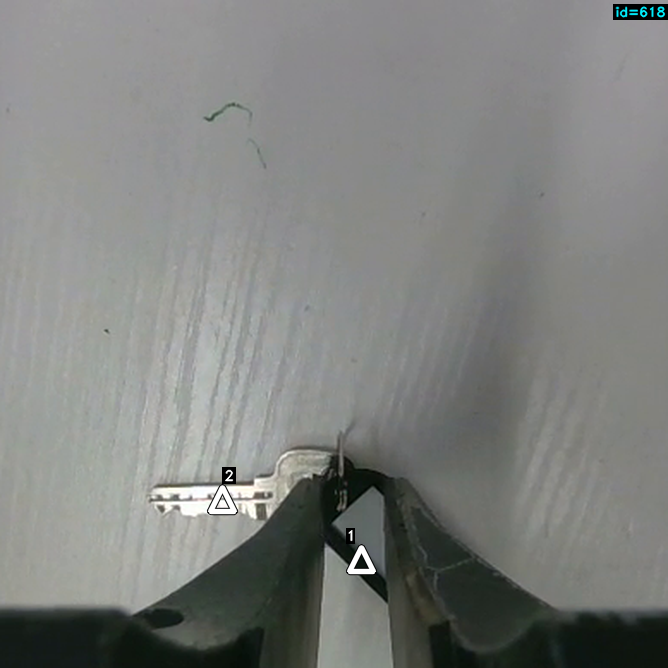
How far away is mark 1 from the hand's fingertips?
Roughly 0.9 inches.
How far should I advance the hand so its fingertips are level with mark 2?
0.3 inches ahead.
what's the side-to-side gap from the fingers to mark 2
That's 1.3 inches to the left.
